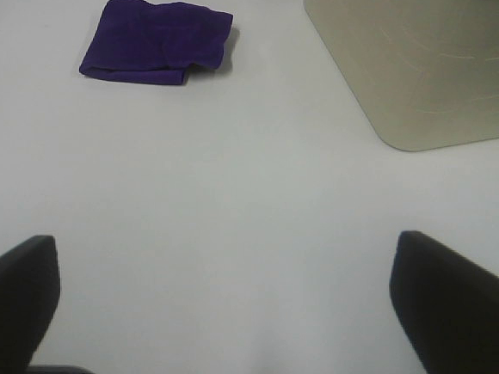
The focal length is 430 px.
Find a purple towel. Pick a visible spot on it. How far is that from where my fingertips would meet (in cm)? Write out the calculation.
Where the fingertips would meet: at (224, 264), depth ≈ 12.0 cm
Purple towel: at (157, 39), depth ≈ 54.3 cm
Forward = object depth − fingertip depth = 54.3 − 12.0 = 42.3 cm
Right of the fingertips ≈ -8.4 cm
Down from the fingertips ≈ -17.5 cm
Straight-line distance = √(forward² + right² + down²) = √(42.3² + (-8.4)² + (-17.5)²) = 46.5 cm
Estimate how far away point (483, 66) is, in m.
0.360
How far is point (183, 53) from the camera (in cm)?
52.7
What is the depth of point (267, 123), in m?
0.481
